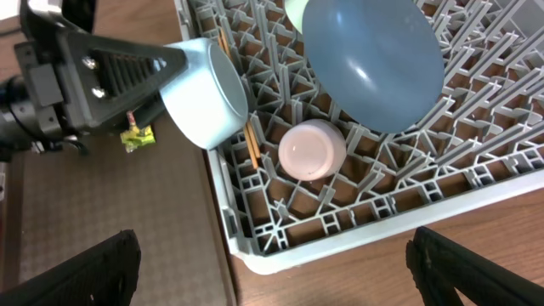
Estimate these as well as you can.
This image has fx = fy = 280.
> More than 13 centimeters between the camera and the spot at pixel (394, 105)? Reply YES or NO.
YES
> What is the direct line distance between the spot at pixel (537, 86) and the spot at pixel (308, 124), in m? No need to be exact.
I get 0.32 meters.
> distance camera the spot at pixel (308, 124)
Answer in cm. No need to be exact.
Approximately 29 centimeters.
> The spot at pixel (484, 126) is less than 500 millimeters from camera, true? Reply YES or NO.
YES
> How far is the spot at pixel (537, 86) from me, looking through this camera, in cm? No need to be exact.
It's about 36 centimeters away.
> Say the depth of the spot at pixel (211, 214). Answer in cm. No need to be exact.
Close to 37 centimeters.
